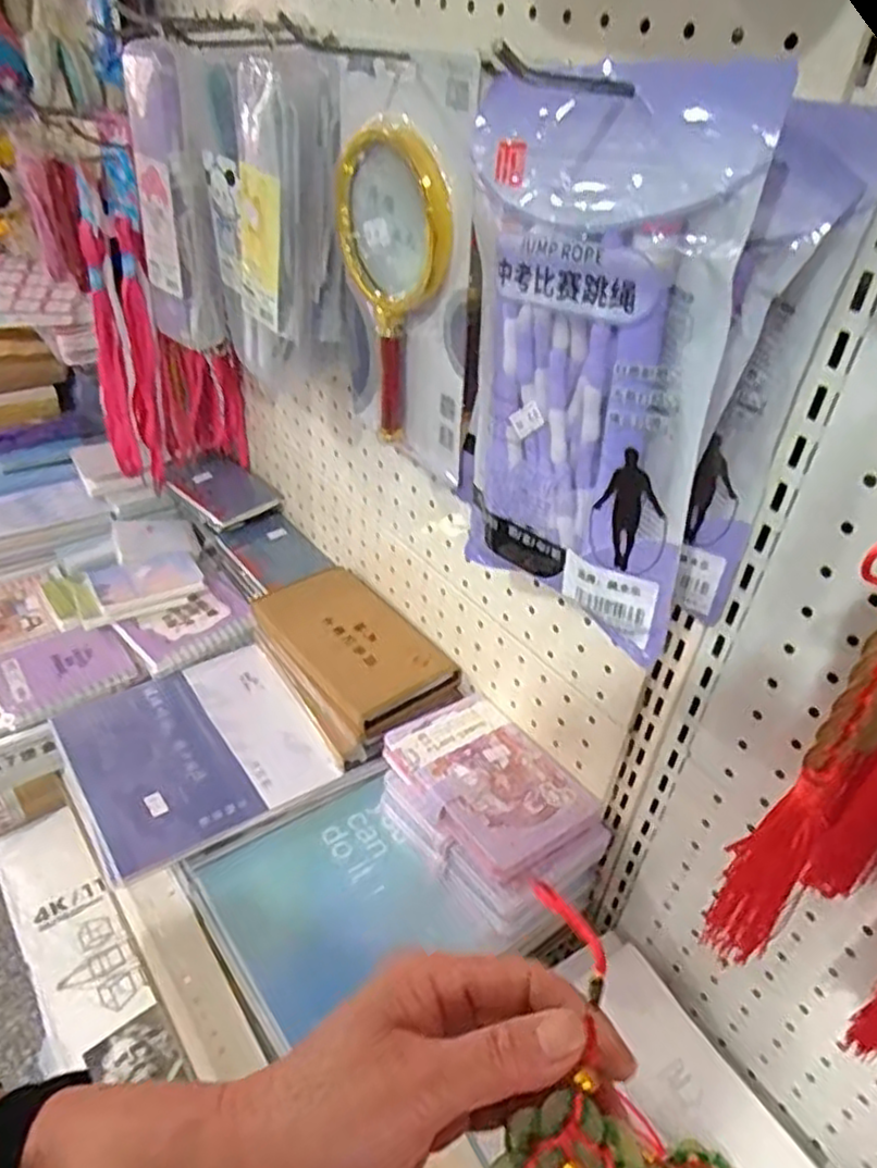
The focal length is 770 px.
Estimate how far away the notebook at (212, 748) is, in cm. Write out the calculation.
Edge pixels: (76, 806), (302, 705)
Real span ~ 21.1 cm
Apparent span = sqrt((302 - 76)**2 + (806 - 705)**2) = 248 px
Distance from the camera = focal length * real span / apparent span = 770 * 21.1 / 248 = 65.5 cm
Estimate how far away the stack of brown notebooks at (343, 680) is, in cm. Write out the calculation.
Edge pixels: (264, 596), (373, 755)
Real span ~ 17.5 cm
Apparent span = sqrt((373 - 264)**2 + (755 - 596)**2) = 193 px
Distance from the camera = focal length * real span / apparent span = 770 * 17.5 / 193 = 69.8 cm
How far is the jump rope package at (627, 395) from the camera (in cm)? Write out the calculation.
Edge pixels: (783, 60), (638, 662)
Real span ~ 28.1 cm
Apparent span = sqrt((783 - 638)**2 + (662 - 60)**2) = 619 px
Distance from the camera = focal length * real span / apparent span = 770 * 28.1 / 619 = 35.0 cm
